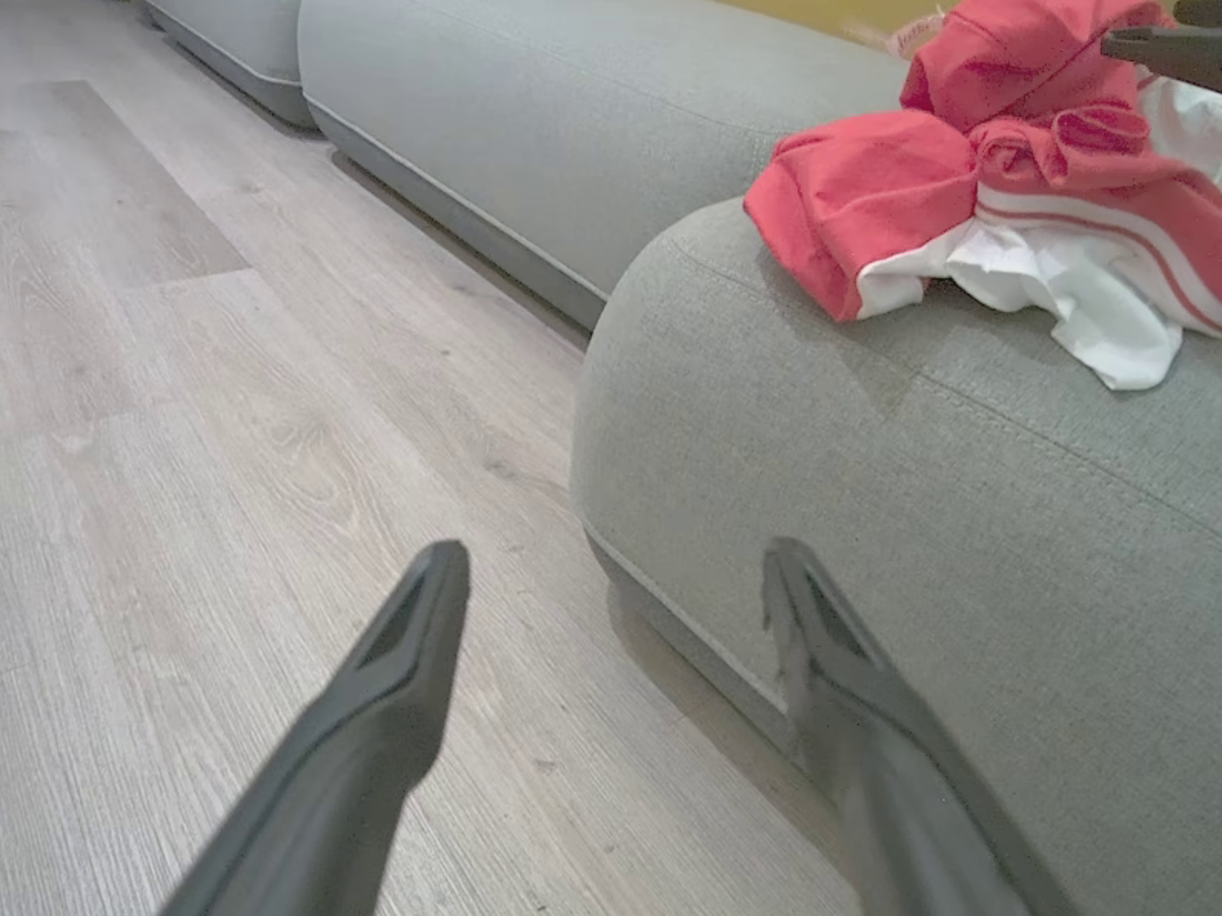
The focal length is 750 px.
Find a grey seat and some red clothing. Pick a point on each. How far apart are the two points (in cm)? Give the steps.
Grey seat: at (1042, 555), depth ≈ 32.6 cm
Red clothing: at (1010, 189), depth ≈ 35.1 cm
Gap across the image ≈ 17.0 cm
Depth gap = 35.1 − 32.6 = 2.5 cm
Straight-line distance = √(gap across the image² + depth gap²) = √(17.0² + 2.5²) = 17.2 cm
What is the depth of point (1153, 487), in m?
0.316
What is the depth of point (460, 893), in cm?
47.2
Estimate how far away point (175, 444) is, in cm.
77.3
